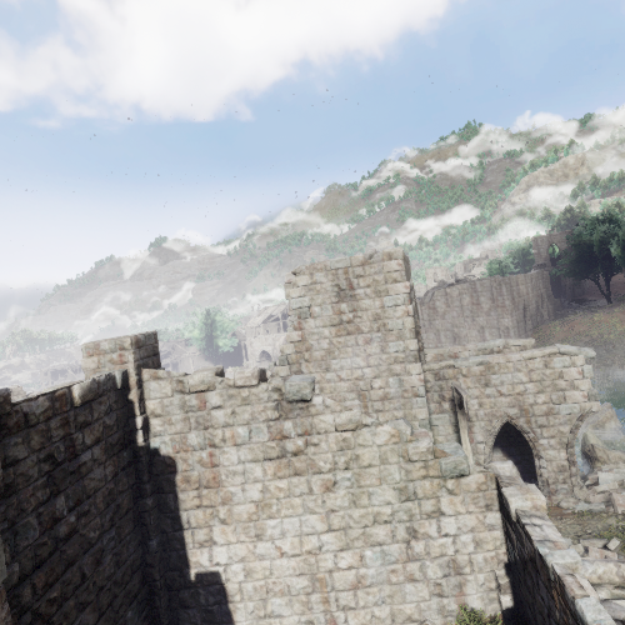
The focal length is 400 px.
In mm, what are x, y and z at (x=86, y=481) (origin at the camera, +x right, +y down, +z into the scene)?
(-4647, 3493, 9101)

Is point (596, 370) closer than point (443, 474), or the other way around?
point (443, 474)

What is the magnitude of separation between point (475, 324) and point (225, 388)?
35.3m

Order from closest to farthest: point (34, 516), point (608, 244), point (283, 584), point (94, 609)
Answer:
point (34, 516)
point (94, 609)
point (283, 584)
point (608, 244)

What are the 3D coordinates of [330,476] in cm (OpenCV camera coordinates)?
(50, 405, 1028)

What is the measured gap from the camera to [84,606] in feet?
28.5

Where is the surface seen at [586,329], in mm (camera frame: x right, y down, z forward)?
(27647, 1711, 38197)

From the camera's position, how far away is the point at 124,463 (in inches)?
407

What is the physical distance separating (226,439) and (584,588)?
7.80 metres

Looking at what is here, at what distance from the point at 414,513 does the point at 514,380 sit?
23.2 feet

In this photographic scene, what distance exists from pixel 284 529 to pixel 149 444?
4027mm

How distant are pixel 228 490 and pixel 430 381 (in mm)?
8338

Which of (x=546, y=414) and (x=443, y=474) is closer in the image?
(x=443, y=474)

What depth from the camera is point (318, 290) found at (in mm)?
15156

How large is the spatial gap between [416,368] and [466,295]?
29.3m

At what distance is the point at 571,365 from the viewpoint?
45.5 ft

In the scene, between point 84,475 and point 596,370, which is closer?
point 84,475

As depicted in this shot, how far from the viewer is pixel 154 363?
1156 cm

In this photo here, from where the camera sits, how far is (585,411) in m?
13.8

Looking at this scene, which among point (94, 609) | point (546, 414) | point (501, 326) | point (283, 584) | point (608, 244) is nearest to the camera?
point (94, 609)

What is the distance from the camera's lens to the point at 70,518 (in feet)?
28.2

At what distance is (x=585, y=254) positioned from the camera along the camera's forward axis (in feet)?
152

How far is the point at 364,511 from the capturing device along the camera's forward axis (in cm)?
1021
